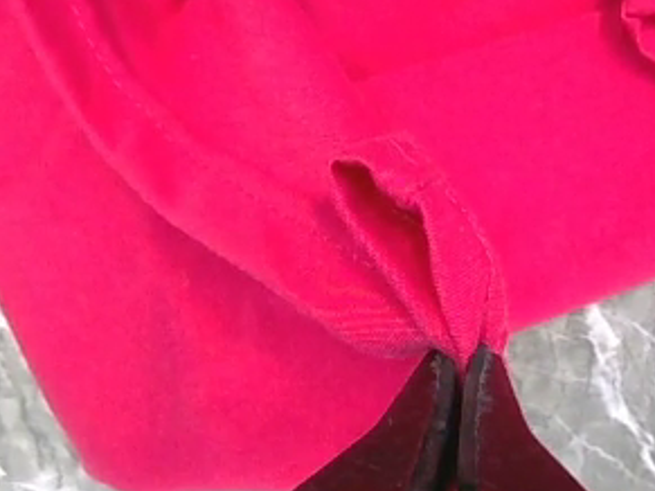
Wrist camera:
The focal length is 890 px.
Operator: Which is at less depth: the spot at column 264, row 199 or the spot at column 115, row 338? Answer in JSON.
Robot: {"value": "spot at column 264, row 199"}
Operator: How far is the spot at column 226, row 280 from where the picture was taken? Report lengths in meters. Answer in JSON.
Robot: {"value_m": 0.206}
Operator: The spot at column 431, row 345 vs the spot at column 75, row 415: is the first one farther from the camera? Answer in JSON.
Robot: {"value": false}
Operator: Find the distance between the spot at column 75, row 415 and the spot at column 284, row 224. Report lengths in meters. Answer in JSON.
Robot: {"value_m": 0.090}
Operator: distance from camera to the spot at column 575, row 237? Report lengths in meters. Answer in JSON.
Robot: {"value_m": 0.221}
